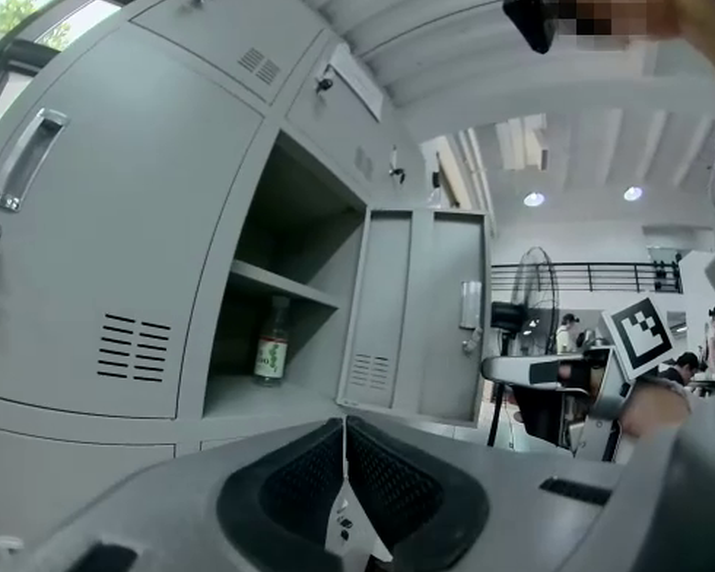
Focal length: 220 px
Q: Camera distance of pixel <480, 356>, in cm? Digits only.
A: 35.5
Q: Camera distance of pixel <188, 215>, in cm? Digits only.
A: 19.8
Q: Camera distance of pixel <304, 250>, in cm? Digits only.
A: 59.9
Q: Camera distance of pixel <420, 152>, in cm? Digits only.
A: 83.1
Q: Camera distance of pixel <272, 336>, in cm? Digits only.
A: 43.7
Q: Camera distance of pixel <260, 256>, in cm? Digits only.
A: 66.0
